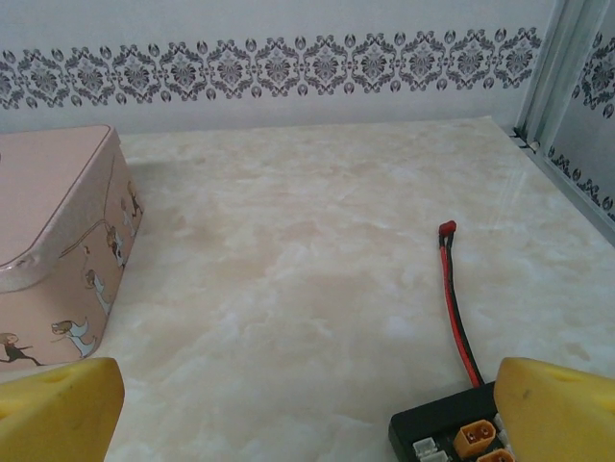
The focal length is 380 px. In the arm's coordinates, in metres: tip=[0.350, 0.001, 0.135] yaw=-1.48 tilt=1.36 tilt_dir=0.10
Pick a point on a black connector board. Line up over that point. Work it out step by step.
Black connector board: pixel (447, 433)
Going straight down, the gripper lands: below the image
Gap right in the image: about 0.062 m
Gap up in the image: about 0.034 m
Image right, in the arm's axes = (cos(yaw), sin(yaw)) = (cos(-1.48), sin(-1.48)) = (0.091, -0.996)
Image up, in the arm's axes = (-sin(yaw), cos(yaw)) = (0.996, 0.091)
Move = gap right * image right + gap up * image up = 0.062 * (0.091, -0.996) + 0.034 * (0.996, 0.091) = (0.040, -0.059) m
New position = tip + move = (0.350, 0.001) + (0.040, -0.059) = (0.390, -0.058) m
Distance to move = sqrt(0.040^2 + (-0.059)^2) = 0.071 m
Already lined up (within 0.02 m)? 0.071 >= 0.02, so no
